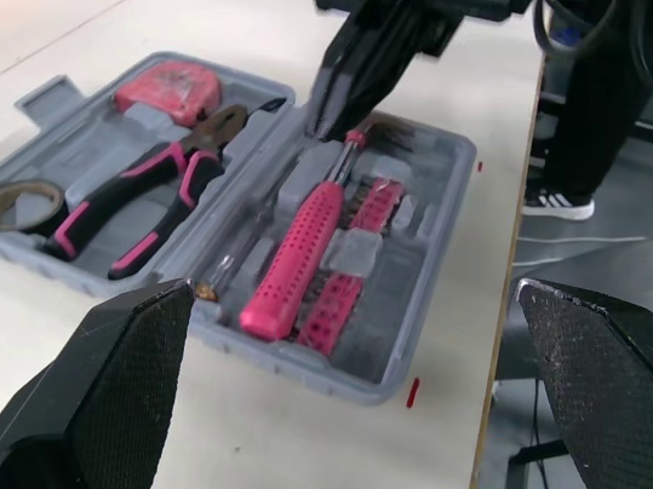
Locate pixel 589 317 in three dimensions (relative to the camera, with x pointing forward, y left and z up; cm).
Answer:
(8.0, -4.4, -1.2)

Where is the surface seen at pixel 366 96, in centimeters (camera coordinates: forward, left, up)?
(21.6, -1.8, 6.7)

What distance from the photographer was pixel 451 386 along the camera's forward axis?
0.725 ft

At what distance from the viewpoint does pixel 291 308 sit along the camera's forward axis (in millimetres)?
218

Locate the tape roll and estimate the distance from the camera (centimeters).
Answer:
(22, 200), 25.7 centimeters

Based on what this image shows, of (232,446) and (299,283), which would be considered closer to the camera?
(232,446)

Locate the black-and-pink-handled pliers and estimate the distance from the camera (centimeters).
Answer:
(177, 212), 25.8 centimeters

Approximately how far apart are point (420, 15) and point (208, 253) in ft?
0.493

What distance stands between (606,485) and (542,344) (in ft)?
0.092

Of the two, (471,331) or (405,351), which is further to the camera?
(471,331)

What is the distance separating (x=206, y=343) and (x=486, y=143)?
0.252 m

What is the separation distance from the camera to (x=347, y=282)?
23.4cm

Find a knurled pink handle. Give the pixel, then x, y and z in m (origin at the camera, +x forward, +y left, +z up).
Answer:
(296, 254), at (0.236, 0.015, -0.005)

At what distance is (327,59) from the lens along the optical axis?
22.2 cm

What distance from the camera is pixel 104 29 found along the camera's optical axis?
40.4 centimetres

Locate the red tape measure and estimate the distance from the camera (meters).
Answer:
(173, 86), 0.324 meters

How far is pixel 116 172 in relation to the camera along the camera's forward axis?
0.277 m

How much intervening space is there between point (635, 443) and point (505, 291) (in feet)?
0.683

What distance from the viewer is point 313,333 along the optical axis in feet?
0.702

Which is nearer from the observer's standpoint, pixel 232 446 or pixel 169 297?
pixel 169 297

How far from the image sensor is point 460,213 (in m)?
0.301
